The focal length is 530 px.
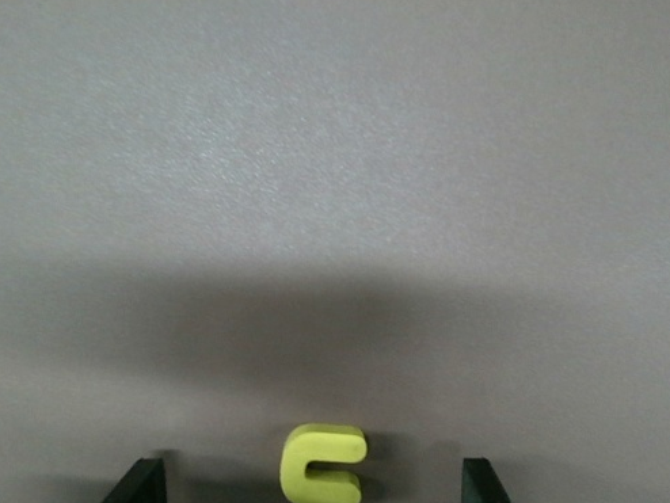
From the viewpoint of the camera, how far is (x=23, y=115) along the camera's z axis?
0.486 feet

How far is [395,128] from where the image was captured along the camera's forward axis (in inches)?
6.10

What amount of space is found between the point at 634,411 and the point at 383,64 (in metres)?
0.133

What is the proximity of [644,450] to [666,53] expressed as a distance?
0.125 m

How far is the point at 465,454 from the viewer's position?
158mm

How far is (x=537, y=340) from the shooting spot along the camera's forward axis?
6.27 inches

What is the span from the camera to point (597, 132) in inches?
6.26

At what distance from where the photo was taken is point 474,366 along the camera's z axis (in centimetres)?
15.8

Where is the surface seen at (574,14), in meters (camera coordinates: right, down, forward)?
(0.072, -0.071, 0.158)

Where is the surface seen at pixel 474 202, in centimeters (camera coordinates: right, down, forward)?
(4.2, -1.5, 15.7)

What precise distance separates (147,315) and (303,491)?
0.068 metres

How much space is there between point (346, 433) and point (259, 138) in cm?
8.9

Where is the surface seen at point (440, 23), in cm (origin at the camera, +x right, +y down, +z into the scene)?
(3.1, -6.7, 15.5)

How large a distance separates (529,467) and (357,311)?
0.242ft

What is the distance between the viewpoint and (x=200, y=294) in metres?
0.152

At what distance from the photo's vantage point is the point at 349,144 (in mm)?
154

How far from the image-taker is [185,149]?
0.151m

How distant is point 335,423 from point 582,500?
3.29 inches
